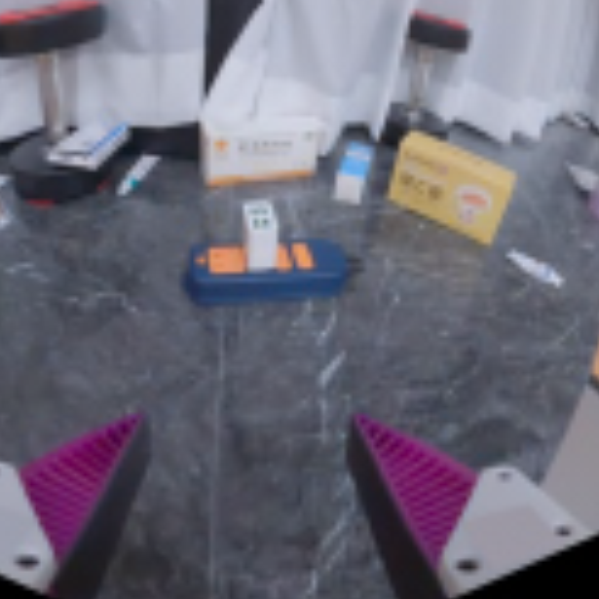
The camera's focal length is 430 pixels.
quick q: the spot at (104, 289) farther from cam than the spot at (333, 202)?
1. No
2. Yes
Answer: 1
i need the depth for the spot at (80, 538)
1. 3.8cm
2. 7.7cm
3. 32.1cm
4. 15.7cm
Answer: 2
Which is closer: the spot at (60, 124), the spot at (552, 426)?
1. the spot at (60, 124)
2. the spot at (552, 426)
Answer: 2
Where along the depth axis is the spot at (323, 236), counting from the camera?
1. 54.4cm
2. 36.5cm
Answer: 1
